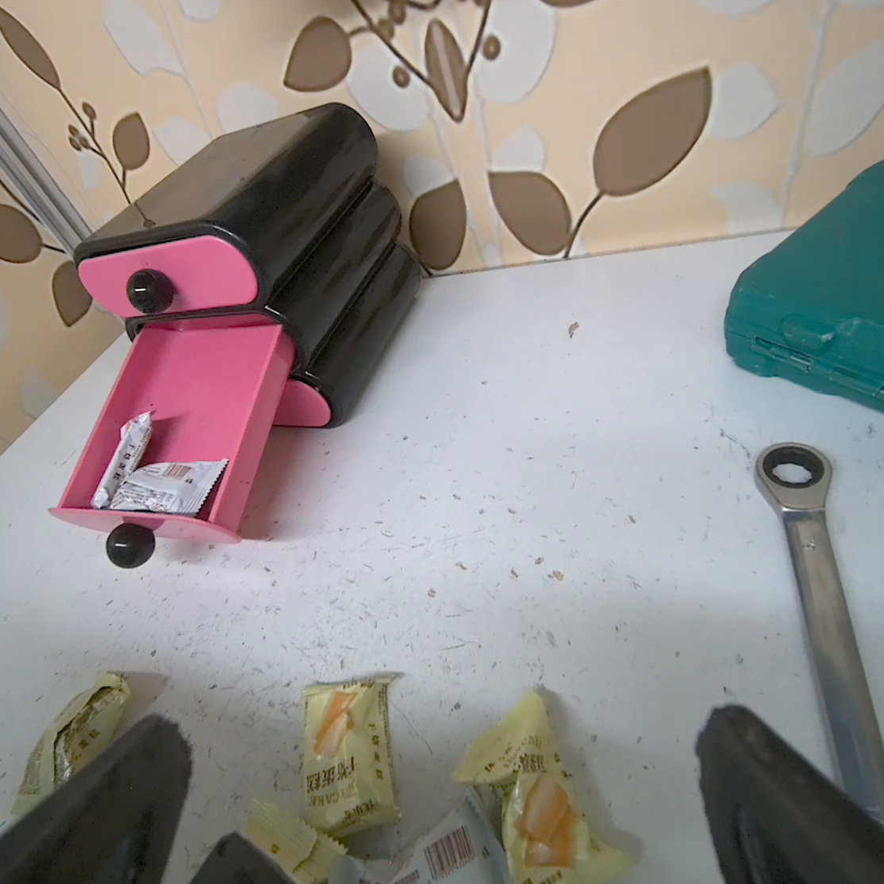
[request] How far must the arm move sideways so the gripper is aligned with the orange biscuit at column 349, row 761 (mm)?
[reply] Left by 41 mm.
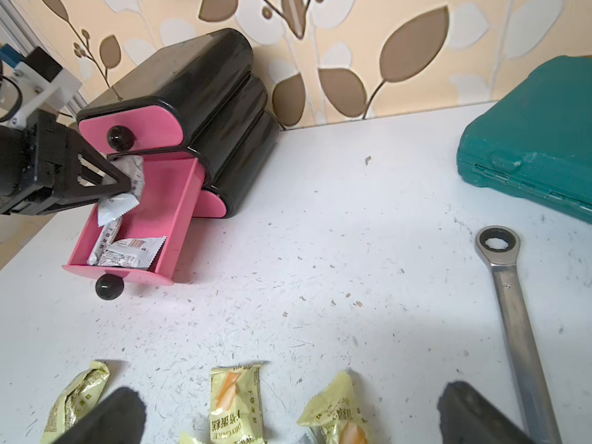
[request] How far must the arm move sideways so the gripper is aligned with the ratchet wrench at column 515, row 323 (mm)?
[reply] Right by 186 mm.
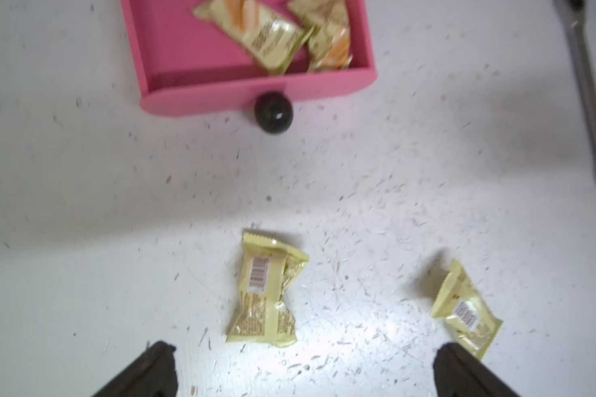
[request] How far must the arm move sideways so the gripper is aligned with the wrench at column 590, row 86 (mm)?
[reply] Right by 333 mm.
